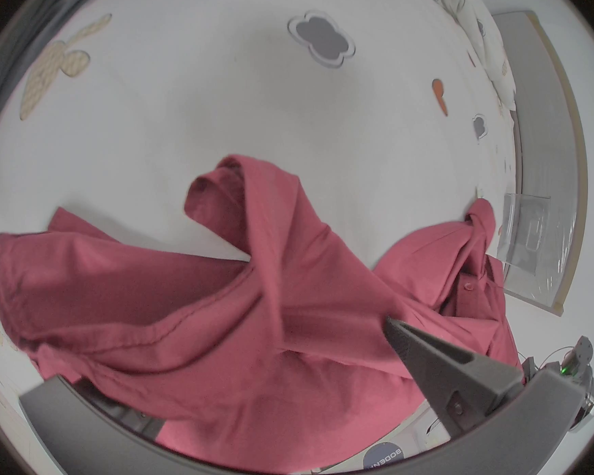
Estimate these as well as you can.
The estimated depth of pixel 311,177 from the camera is 9.4 cm.
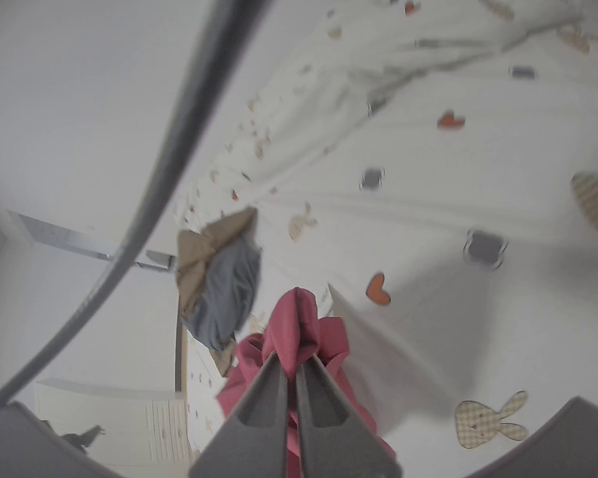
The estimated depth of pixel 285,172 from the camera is 51.3 cm.
